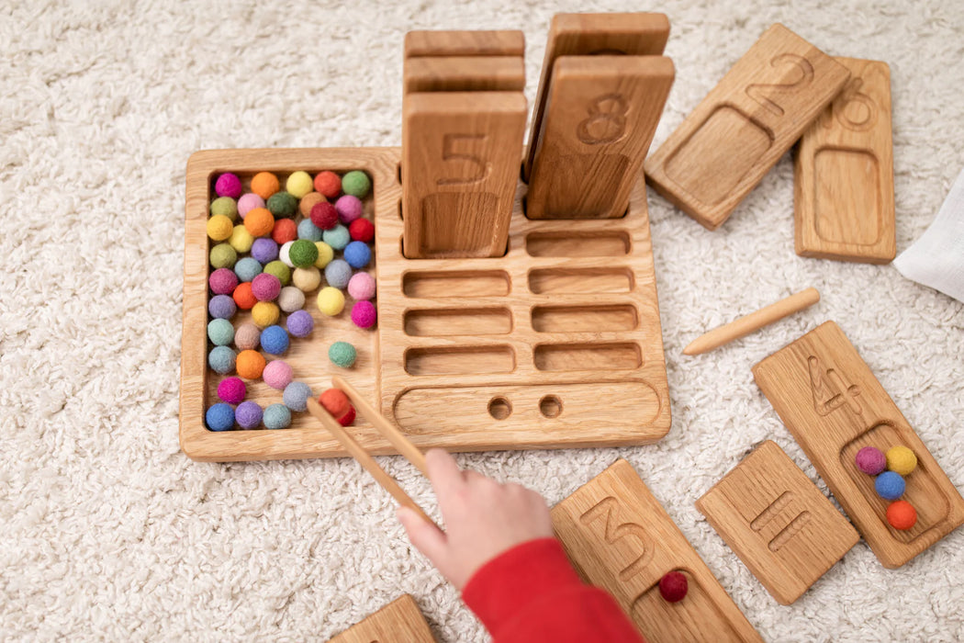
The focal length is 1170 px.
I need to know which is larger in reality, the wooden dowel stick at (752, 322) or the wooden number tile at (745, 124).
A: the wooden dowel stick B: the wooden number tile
B
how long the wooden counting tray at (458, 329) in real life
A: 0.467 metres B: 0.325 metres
B
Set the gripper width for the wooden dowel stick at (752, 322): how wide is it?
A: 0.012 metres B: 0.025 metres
A
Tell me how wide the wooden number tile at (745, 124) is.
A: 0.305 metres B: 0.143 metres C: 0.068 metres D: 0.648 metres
C
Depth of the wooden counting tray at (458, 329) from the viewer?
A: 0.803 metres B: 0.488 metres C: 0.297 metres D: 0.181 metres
A
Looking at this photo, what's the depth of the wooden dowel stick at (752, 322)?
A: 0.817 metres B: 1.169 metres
A
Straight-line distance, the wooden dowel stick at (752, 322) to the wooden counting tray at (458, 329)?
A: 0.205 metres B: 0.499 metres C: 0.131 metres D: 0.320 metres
A
